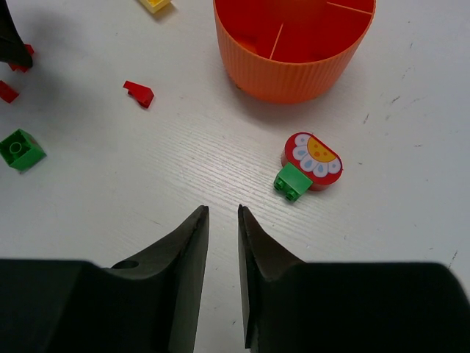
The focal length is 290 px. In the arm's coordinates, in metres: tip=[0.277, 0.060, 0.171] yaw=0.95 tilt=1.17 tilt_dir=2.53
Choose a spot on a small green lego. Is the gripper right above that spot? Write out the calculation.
Small green lego: pixel (20, 150)
Spot straight below the gripper: (232, 239)
Gap right in the image ≈ -0.232 m
Gap up in the image ≈ 0.091 m
Image right, in the arm's axes = (cos(yaw), sin(yaw)) = (cos(0.95), sin(0.95)) = (0.582, 0.813)
Image up, in the arm's axes = (-sin(yaw), cos(yaw)) = (-0.813, 0.582)
Move = gap right · image right + gap up · image up = -0.232 · (0.582, 0.813) + 0.091 · (-0.813, 0.582) = (-0.209, -0.136) m
Target = tip + move = (0.277, 0.060) + (-0.209, -0.136) = (0.068, -0.076) m
Distance to move = √((-0.209)² + (-0.136)²) = 0.249 m
Lined up (within 0.02 m)? 0.249 ≥ 0.02, so no
